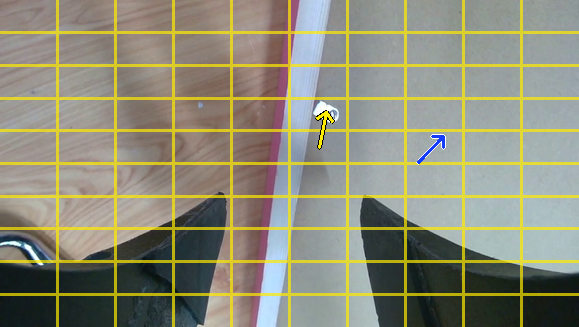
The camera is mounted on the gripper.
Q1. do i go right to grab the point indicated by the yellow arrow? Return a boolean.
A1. true

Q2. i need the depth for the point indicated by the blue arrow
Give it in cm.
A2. 19 cm

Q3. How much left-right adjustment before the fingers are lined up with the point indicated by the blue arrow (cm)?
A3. right 10 cm

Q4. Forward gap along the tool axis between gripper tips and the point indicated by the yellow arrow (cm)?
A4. 4 cm

